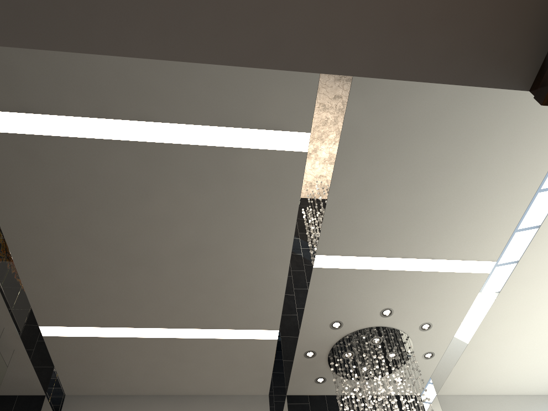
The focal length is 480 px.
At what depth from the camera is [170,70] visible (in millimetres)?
4523

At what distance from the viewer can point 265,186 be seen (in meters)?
5.22

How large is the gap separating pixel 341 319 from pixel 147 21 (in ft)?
18.7

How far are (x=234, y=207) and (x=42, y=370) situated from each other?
4006 mm

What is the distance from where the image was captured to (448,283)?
6194mm

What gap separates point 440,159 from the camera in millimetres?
5177

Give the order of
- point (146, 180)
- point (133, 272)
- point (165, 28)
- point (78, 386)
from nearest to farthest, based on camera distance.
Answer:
point (165, 28), point (146, 180), point (133, 272), point (78, 386)

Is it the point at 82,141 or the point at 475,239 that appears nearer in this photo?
the point at 82,141

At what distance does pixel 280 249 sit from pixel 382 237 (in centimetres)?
121

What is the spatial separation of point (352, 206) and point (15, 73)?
3391mm

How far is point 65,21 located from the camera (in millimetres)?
1249

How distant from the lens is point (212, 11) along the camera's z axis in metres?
1.26

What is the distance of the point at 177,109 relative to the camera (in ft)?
15.5

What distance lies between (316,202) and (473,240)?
6.70 ft

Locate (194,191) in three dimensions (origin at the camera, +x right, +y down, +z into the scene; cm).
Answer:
(-83, -14, 519)

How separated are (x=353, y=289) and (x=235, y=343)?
187 cm

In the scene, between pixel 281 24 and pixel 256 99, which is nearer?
pixel 281 24

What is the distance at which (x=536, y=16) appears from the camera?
131 centimetres

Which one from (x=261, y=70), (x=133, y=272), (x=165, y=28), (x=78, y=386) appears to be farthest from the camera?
(x=78, y=386)

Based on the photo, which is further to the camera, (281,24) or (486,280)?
(486,280)

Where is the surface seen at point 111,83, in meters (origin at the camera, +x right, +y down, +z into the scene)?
(-1.42, -1.03, 4.55)

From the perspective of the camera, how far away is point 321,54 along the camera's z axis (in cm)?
133

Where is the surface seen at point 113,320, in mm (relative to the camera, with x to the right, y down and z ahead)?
(-2133, 1496, 6176)
